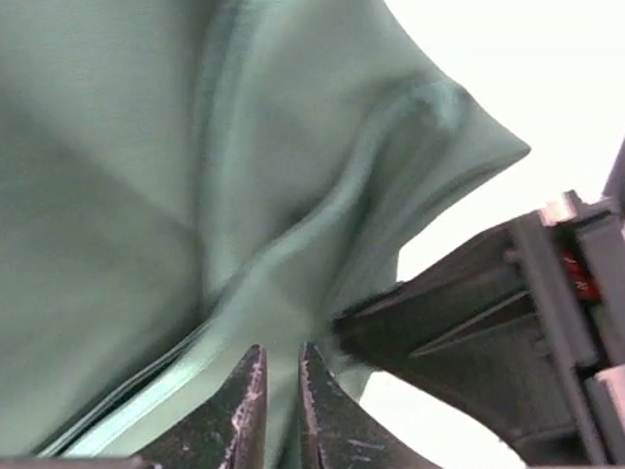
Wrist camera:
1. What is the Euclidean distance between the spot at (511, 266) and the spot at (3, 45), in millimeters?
138
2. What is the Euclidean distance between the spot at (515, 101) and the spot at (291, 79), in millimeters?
164
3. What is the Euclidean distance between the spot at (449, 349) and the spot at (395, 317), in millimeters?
23
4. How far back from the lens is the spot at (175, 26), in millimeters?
159
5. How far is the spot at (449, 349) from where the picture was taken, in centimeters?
17.8
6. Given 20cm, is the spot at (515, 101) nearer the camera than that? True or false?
false
